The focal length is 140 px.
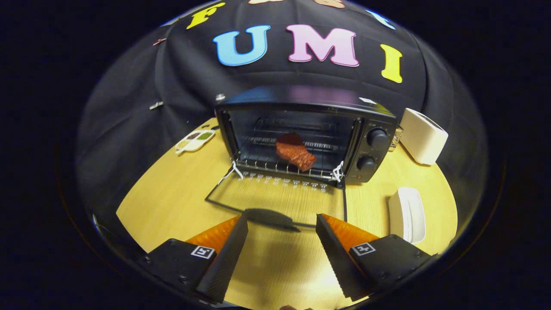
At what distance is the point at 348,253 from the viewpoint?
0.216ft

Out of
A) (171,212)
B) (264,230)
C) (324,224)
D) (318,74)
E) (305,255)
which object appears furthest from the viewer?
(318,74)

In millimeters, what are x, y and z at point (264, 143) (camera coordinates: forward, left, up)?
(359, 38, 51)

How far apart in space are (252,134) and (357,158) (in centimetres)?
26.6

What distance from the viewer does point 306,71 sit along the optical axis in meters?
0.556

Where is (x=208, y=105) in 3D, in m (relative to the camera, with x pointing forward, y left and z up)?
(0.687, 0.413, 0.370)

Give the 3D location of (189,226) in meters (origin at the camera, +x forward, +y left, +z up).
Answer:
(0.211, 0.181, -0.151)

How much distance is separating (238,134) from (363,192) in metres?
0.309

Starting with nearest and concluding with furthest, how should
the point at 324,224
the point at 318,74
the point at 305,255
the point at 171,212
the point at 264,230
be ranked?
the point at 324,224 < the point at 305,255 < the point at 264,230 < the point at 171,212 < the point at 318,74

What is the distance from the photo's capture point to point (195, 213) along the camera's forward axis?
23.8 centimetres

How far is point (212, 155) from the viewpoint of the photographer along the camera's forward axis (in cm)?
40.4

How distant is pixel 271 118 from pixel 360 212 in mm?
369

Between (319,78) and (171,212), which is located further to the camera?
(319,78)

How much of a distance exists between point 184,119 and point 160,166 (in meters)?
0.481

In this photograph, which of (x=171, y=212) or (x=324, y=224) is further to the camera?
(x=171, y=212)

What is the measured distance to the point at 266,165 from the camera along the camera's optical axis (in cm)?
29.0

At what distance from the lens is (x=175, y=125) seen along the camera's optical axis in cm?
69.7

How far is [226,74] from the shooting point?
1.908ft

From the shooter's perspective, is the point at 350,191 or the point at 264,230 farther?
the point at 350,191

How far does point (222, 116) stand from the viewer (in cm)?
24.3

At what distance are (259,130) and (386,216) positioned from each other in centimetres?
39.3

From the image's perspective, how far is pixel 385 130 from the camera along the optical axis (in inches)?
6.98

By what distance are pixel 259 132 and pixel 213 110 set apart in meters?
0.534
